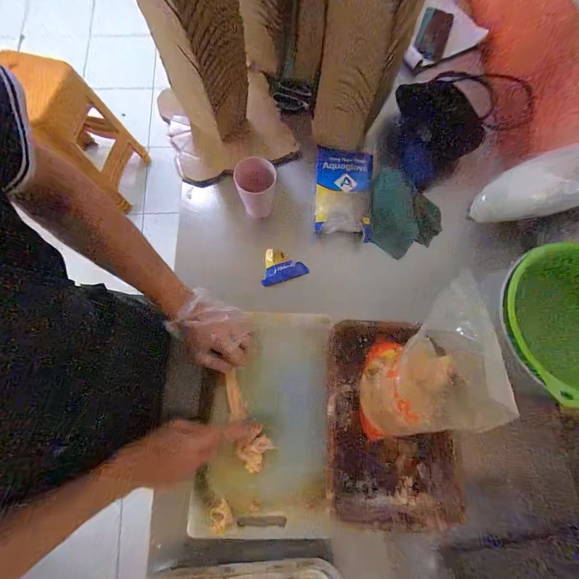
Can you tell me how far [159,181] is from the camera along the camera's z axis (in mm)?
1657

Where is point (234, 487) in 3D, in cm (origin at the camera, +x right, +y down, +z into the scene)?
(-8.6, 31.3, 45.5)

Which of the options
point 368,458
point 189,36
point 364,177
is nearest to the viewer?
point 189,36

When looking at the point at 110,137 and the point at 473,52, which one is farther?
the point at 110,137

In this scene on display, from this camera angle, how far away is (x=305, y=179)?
2.071ft

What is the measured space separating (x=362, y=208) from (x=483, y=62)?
1.981ft

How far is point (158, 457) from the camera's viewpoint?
41.2 centimetres

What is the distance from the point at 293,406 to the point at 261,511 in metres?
0.162

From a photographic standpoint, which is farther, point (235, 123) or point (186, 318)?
point (235, 123)

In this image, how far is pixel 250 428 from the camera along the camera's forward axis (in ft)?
1.552

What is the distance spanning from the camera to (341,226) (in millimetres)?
548

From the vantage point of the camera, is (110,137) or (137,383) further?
(110,137)

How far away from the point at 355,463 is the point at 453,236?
0.501 meters

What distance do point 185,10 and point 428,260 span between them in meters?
0.638

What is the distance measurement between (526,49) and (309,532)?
3.717 feet

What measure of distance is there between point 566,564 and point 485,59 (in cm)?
105.9

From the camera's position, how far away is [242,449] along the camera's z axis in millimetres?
459

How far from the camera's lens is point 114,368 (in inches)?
16.26

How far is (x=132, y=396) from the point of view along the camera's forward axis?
419 millimetres

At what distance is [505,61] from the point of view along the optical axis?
742 millimetres

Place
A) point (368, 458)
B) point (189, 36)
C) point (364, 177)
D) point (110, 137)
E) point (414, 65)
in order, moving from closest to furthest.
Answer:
1. point (189, 36)
2. point (368, 458)
3. point (364, 177)
4. point (414, 65)
5. point (110, 137)

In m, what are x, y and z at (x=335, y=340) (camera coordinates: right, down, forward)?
(0.080, 0.087, 0.495)

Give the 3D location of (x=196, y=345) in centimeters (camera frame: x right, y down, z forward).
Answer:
(-14.8, 8.9, 45.7)
